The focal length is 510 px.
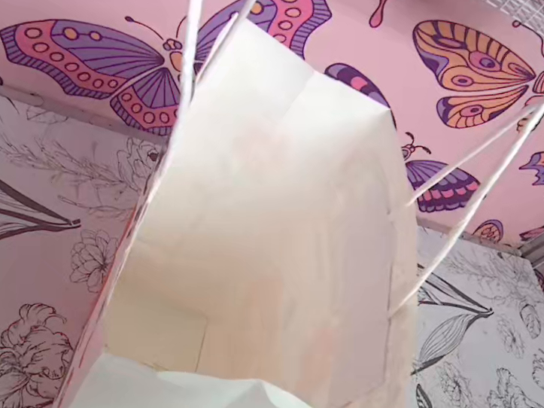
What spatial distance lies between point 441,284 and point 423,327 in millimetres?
98

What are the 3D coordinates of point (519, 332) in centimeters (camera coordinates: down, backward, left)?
(18.5, -78.4, -36.8)

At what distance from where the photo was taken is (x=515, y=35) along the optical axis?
0.629 meters

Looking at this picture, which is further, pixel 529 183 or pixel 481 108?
pixel 529 183

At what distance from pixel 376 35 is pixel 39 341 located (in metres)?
0.456

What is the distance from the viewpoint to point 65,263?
44.6 cm

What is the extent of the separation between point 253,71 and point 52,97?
14.19 inches

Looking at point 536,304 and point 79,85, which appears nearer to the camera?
point 79,85

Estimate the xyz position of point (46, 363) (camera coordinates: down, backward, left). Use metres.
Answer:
(0.121, -0.385, 0.185)

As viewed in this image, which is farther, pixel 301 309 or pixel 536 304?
pixel 536 304

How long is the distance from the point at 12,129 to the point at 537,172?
2.411ft

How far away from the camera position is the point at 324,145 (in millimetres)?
333

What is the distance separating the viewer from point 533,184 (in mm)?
840

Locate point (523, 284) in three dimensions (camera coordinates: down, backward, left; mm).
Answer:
(130, -869, -409)

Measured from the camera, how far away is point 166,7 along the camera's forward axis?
1.726 feet

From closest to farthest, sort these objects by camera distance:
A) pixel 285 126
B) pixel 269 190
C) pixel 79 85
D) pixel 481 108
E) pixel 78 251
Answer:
pixel 285 126
pixel 269 190
pixel 78 251
pixel 79 85
pixel 481 108

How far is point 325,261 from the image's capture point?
0.332m

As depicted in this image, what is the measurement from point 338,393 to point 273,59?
175 mm

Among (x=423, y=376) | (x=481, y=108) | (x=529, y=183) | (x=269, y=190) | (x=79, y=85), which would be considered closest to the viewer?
(x=269, y=190)

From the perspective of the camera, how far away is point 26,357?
0.379 m

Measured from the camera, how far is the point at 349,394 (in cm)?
23.4

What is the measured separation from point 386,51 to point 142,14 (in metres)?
0.273

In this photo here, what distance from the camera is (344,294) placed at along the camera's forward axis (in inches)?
11.52
